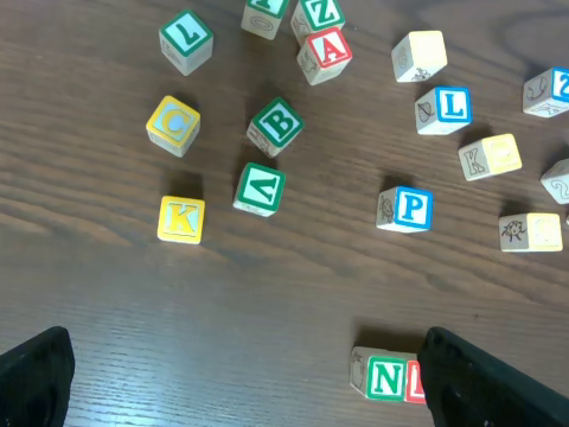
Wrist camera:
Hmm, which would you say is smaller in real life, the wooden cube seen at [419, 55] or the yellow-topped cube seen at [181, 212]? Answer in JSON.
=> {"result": "yellow-topped cube"}
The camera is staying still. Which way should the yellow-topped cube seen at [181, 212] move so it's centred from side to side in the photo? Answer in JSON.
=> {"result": "right"}
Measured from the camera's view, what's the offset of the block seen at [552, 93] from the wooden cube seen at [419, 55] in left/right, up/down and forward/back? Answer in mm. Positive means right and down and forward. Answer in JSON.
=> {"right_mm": 120, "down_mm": 26, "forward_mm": 13}
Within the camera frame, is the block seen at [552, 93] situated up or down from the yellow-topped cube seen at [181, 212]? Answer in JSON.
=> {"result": "up"}
